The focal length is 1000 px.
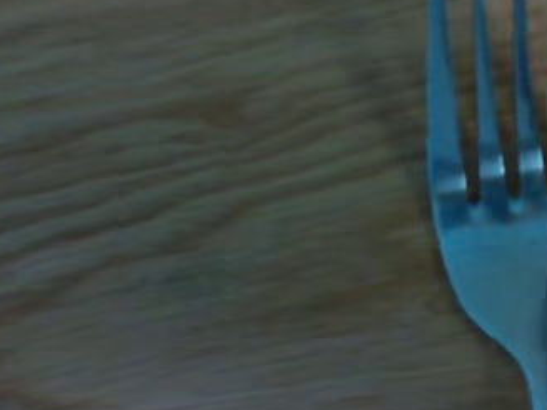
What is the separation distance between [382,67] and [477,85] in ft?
0.056

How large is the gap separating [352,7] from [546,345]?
0.069m

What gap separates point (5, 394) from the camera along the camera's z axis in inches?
6.82

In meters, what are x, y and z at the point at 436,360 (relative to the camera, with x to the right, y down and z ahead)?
(0.027, 0.026, 0.167)

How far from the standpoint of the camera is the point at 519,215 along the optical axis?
0.544 feet

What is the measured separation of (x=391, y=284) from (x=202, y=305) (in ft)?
0.107

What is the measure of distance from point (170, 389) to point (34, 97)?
5.7 cm

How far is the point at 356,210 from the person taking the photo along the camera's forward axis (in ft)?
0.567

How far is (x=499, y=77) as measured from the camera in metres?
0.174

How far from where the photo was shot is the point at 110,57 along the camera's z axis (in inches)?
7.17

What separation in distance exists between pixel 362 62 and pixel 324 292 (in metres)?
0.042

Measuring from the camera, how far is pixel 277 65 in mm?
179

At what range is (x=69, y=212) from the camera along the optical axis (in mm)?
178

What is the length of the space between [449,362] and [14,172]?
0.271 feet

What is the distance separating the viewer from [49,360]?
17.3 centimetres

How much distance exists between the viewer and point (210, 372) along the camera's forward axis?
0.559ft

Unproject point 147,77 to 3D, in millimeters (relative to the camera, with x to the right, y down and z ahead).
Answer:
(-22, -23, 181)

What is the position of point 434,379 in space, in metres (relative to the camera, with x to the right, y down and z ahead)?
(0.027, 0.029, 0.167)
